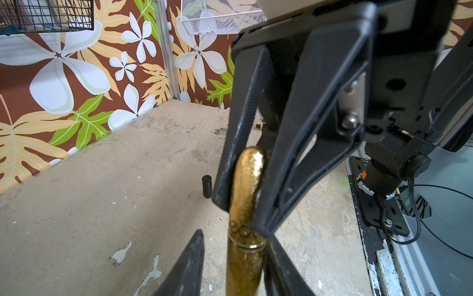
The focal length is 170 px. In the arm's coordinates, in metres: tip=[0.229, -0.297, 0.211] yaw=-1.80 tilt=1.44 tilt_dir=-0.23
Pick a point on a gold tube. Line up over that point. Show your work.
Gold tube: pixel (245, 249)
Where the gripper would land: (235, 239)
Gap right in the picture: about 0.004 m
Gap up in the picture: about -0.013 m
Picture right, in the arm's axes = (cos(yaw), sin(yaw)) = (cos(-1.80), sin(-1.80)) = (-0.227, -0.974)
Picture up, in the arm's axes = (-sin(yaw), cos(yaw)) = (0.974, -0.227)
Move = gap right * picture right + gap up * picture up = 0.004 * (-0.227, -0.974) + (-0.013) * (0.974, -0.227) = (-0.014, -0.001) m
New position = tip + move = (0.229, -0.297) + (-0.014, -0.001) = (0.215, -0.298) m
Length of the move = sqrt((-0.014)^2 + (-0.001)^2) = 0.014 m
Lined up to begin with (within 0.02 m)? 0.014 < 0.02, so yes
